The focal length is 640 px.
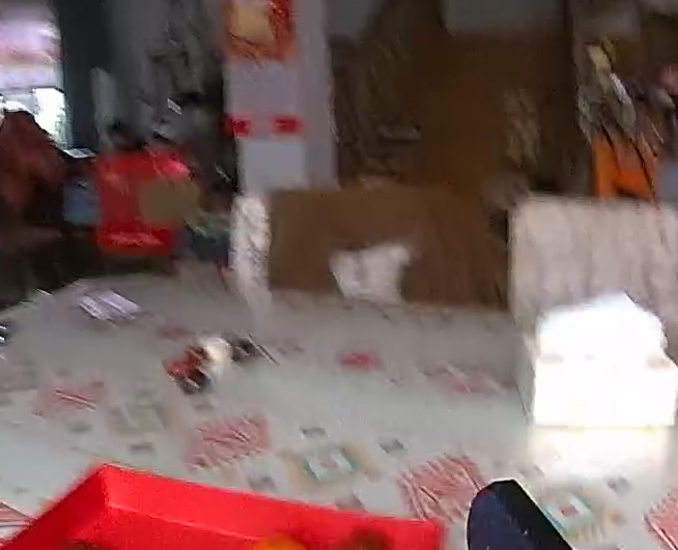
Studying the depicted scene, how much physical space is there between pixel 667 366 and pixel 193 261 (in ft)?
8.533

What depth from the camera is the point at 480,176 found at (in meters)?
3.795

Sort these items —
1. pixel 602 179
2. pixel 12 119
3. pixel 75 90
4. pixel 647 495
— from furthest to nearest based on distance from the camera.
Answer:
pixel 75 90 → pixel 12 119 → pixel 602 179 → pixel 647 495

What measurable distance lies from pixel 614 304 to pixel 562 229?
19.40 inches

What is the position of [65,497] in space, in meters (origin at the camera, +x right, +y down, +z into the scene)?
(-0.169, 0.143, 0.361)

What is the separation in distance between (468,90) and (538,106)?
53.1 cm

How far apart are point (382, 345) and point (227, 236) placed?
2.267m

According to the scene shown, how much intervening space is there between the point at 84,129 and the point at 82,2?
1.543 meters

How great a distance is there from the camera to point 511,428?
1.733 ft

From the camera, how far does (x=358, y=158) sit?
12.944 ft

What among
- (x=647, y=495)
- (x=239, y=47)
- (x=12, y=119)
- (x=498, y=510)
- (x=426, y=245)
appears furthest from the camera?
(x=12, y=119)

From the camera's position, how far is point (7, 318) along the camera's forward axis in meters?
0.843

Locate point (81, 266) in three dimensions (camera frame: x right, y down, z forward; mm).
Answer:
(-1512, -55, 3551)

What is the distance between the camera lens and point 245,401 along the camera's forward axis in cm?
58.6

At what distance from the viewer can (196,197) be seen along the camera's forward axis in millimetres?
2957

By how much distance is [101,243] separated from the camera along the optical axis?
296.3 centimetres

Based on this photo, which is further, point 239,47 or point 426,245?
point 239,47

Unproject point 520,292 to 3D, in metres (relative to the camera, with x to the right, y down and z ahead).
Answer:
(0.308, 0.027, 1.045)

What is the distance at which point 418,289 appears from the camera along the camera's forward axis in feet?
3.544

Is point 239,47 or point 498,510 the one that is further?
point 239,47

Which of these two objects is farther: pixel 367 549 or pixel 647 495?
pixel 647 495

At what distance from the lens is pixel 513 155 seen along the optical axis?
357.2cm

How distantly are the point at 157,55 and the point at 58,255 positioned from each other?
3916mm
